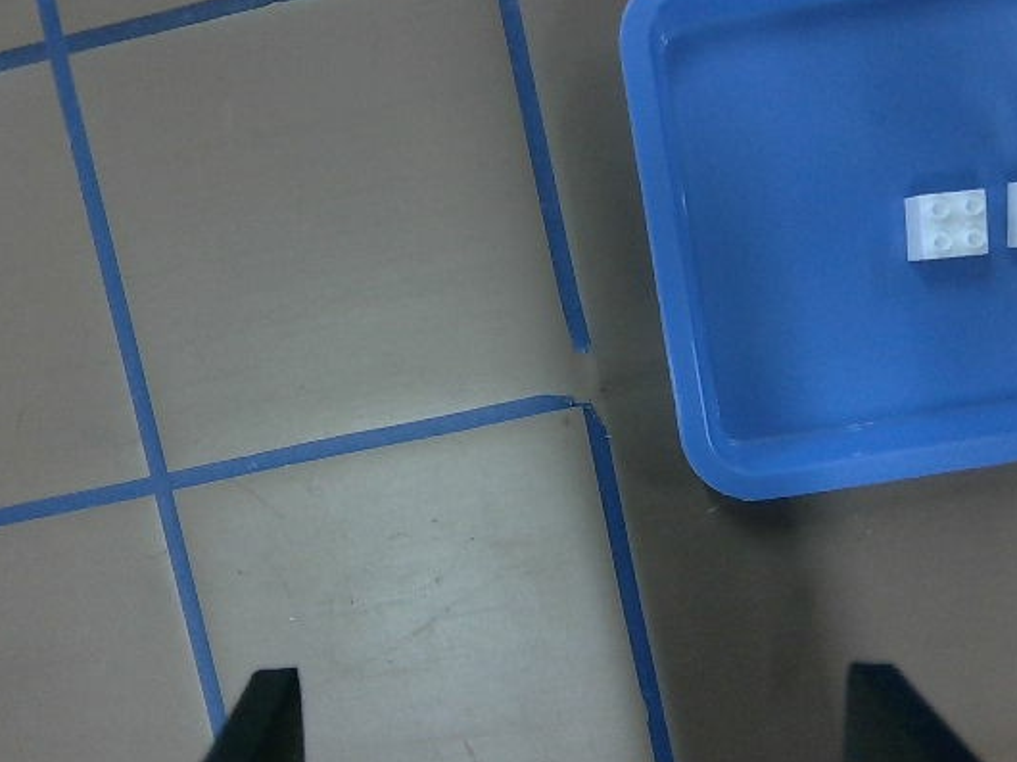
the white block located at (x=946, y=223) breadth: 4cm
sensor-to-large shallow blue plastic tray located at (x=822, y=79) distance: 45cm
the white block located at (x=946, y=223) z distance from camera: 44cm
